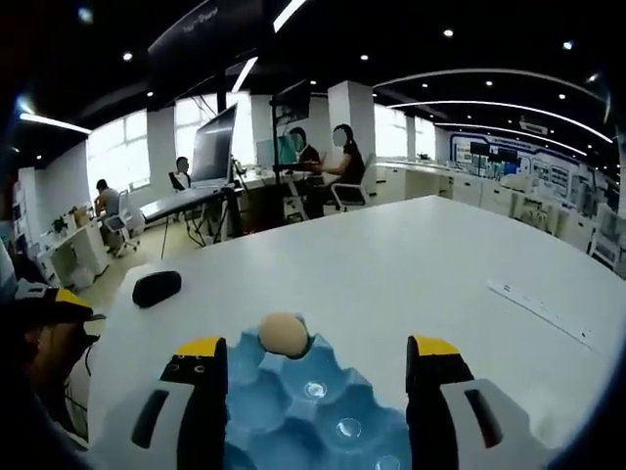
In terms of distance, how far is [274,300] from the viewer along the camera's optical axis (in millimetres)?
264

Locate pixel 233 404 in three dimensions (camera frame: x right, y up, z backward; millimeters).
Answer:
(-58, -112, -103)

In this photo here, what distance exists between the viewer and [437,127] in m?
5.183

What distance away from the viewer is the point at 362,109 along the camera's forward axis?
355.4cm

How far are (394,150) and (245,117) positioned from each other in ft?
13.084

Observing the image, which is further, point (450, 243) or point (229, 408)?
point (450, 243)

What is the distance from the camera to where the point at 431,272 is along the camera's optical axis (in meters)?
0.295

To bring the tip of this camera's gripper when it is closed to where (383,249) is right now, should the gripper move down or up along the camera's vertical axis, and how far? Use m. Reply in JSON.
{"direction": "up", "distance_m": 0.044}

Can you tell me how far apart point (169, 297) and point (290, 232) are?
30.6 cm

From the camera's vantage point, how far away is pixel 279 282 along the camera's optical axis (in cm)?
30.0

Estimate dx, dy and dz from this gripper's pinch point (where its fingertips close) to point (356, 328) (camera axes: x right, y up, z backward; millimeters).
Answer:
(33, -38, -83)

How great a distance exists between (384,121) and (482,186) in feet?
13.161

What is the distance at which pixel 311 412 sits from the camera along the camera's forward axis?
9.6 centimetres

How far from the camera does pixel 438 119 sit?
4859 mm

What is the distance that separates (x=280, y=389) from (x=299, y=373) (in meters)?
0.020

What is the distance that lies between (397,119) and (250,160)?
4.224 metres

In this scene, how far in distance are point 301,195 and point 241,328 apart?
202.9 cm

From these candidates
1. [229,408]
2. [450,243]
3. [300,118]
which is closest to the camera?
[229,408]

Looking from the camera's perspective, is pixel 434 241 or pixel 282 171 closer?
pixel 434 241

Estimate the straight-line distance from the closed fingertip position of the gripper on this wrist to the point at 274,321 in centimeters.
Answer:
5.7

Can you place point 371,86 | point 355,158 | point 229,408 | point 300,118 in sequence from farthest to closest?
1. point 371,86
2. point 355,158
3. point 300,118
4. point 229,408

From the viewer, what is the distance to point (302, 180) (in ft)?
6.784

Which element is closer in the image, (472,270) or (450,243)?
(472,270)

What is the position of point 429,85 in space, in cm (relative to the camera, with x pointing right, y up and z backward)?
(250.9, 349.3, -304.7)

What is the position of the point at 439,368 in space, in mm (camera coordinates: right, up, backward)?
(54, -55, -67)

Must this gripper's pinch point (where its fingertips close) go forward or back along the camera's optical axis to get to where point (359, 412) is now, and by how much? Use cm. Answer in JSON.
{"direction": "back", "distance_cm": 2.4}

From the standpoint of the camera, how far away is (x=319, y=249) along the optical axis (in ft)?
1.304
